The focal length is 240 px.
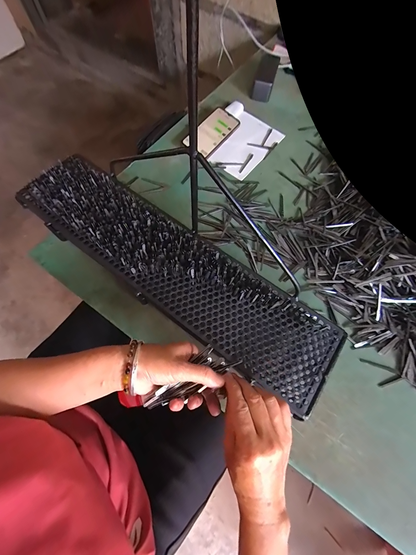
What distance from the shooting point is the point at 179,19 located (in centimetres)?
101.8

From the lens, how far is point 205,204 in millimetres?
530

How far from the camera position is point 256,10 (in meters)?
0.85

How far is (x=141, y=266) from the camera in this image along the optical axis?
14.86 inches

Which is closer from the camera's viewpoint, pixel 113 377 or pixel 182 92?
pixel 113 377

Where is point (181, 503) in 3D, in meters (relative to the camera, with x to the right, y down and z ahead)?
(-0.042, 0.350, 0.368)

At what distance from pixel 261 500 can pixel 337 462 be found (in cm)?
19.3

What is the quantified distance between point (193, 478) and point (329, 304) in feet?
1.24

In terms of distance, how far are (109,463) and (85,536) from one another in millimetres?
134

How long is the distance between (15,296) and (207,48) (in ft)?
4.59

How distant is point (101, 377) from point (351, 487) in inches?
15.65

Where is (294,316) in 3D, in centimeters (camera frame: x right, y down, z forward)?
(13.5, 6.1, 37.3)

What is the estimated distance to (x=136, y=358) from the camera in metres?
0.27

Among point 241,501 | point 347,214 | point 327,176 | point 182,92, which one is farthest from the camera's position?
point 182,92

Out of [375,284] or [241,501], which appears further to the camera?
[375,284]

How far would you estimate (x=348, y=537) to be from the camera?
0.80 meters

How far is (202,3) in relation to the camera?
0.89 meters

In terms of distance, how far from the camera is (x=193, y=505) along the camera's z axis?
0.38 metres

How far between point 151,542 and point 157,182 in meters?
0.61

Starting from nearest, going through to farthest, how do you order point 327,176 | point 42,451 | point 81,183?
point 42,451 → point 81,183 → point 327,176

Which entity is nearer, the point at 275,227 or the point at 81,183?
the point at 81,183

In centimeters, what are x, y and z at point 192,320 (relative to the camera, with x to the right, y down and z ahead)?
(-2.4, 6.6, 36.3)

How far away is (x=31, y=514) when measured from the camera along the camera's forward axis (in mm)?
178
